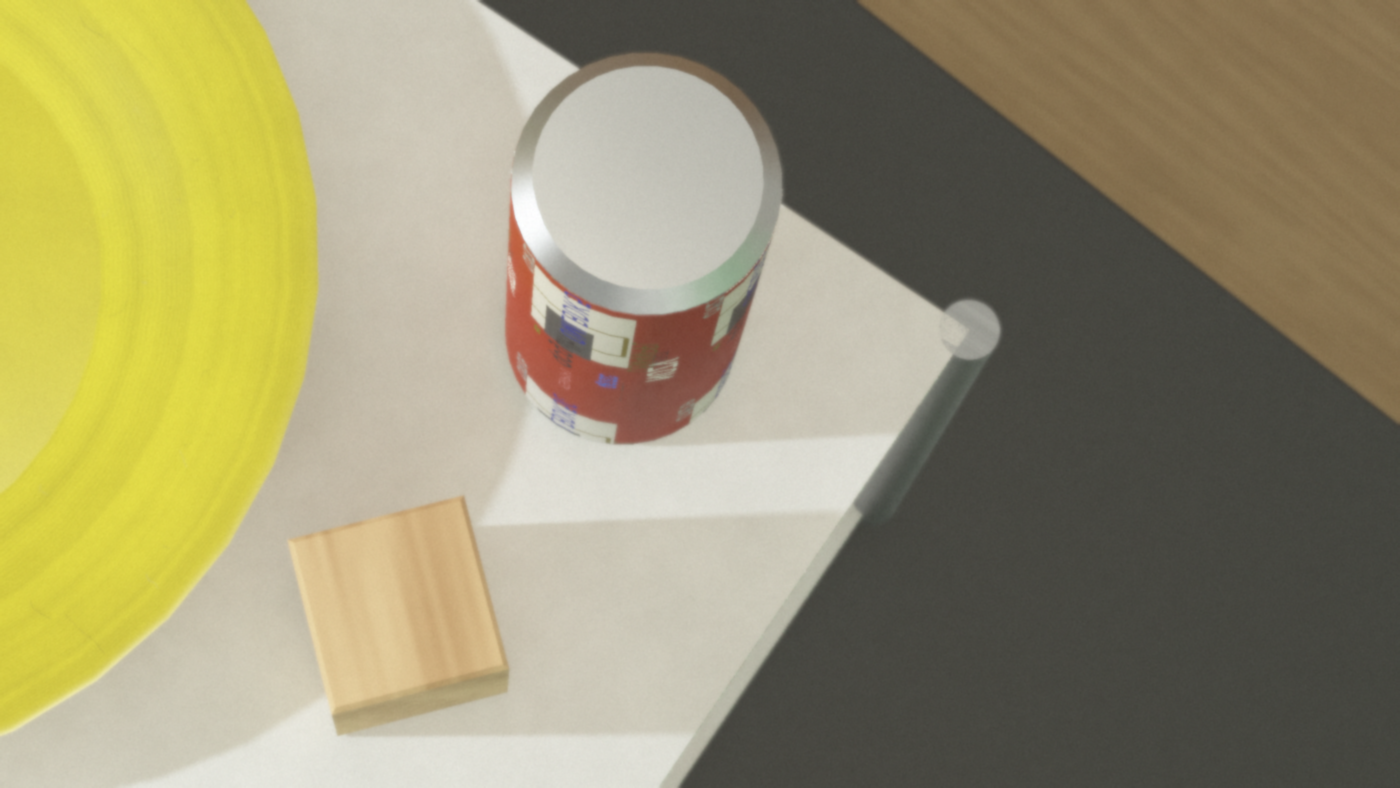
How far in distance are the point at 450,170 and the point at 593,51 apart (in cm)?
23.7

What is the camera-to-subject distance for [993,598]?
3.473 ft

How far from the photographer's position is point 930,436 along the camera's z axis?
940 millimetres

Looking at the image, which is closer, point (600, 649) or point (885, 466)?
point (600, 649)

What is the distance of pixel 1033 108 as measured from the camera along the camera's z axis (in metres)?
2.01

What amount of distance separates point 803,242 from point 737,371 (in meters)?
0.03

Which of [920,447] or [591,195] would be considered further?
[920,447]

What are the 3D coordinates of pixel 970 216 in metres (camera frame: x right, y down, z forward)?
(0.079, -0.052, 1.083)

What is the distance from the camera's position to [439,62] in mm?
861

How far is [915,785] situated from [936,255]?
0.508 feet

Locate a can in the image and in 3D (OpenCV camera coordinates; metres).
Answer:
[636, 244], at (-0.012, -0.029, 0.716)

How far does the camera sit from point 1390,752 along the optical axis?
1056 millimetres

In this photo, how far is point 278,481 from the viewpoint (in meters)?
0.84

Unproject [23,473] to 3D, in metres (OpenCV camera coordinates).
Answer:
(-0.152, 0.018, 0.830)

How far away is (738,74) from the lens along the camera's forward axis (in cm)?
108.8

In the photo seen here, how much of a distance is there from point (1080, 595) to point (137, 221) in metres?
0.34

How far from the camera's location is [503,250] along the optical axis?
2.796 feet

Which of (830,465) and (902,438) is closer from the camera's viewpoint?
(830,465)
